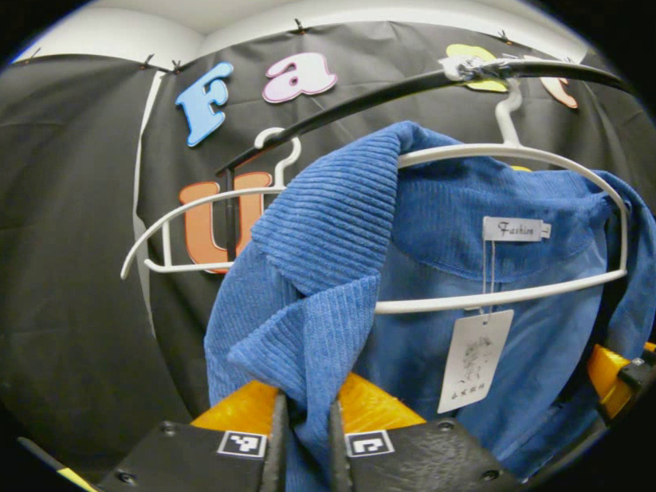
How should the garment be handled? Grip the fabric gently; avoid pulling the tag.
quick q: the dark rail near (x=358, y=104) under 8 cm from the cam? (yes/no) no
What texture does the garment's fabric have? The fabric has raised, parallel ribs.
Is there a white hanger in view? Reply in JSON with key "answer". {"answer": "yes"}
